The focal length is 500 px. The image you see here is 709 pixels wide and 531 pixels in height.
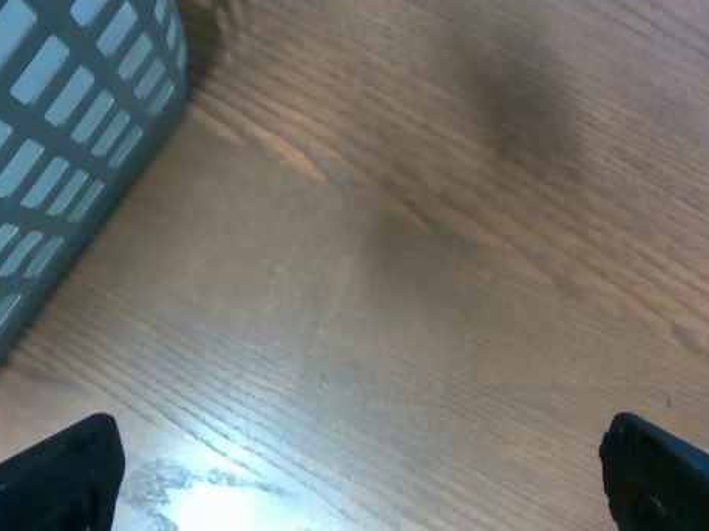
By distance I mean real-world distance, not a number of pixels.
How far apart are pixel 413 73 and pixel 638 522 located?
1.023 feet

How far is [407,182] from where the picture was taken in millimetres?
330

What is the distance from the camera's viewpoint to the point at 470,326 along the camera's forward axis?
0.318m

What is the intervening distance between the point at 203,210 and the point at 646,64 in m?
0.319

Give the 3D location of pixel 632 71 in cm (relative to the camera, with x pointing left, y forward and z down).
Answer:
(-19.2, 34.3, -13.4)

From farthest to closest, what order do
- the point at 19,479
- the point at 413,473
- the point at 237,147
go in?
1. the point at 237,147
2. the point at 413,473
3. the point at 19,479

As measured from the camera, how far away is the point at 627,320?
1.048 feet

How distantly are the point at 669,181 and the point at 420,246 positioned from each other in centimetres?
17.4

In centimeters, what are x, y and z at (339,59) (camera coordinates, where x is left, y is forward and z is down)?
(1.0, 34.1, -14.0)

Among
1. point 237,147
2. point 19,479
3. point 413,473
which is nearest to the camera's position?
point 19,479

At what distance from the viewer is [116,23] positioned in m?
0.208

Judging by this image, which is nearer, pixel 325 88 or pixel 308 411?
pixel 308 411

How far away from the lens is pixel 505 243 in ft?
1.068

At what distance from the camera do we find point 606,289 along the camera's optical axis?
1.057ft

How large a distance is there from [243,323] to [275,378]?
0.132ft

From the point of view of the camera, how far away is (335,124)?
13.18 inches

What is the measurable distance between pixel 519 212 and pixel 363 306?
12.0 cm

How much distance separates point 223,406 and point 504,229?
211 mm

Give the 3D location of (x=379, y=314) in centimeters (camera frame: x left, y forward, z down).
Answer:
(-1.6, 31.8, 3.1)

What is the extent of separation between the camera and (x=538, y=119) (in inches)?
13.28

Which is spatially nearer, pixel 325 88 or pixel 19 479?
pixel 19 479

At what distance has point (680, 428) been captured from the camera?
1.019 feet

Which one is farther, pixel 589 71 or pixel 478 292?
pixel 589 71
